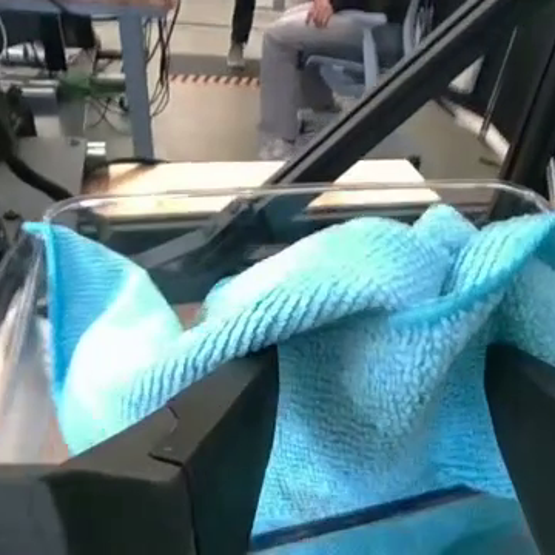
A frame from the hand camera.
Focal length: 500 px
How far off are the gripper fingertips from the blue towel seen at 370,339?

0.018 m

